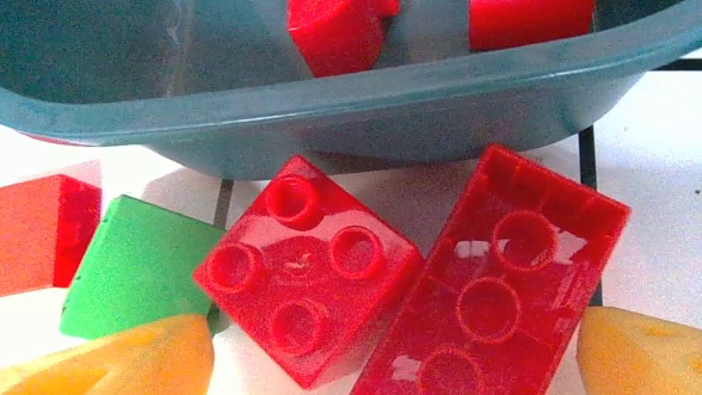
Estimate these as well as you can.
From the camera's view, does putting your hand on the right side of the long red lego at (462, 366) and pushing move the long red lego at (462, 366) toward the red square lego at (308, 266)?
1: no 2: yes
2
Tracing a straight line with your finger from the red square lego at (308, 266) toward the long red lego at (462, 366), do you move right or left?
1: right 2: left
1
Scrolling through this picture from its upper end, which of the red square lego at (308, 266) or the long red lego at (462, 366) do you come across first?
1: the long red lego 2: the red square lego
2
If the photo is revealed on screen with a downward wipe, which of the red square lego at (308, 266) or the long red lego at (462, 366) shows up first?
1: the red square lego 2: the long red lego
1
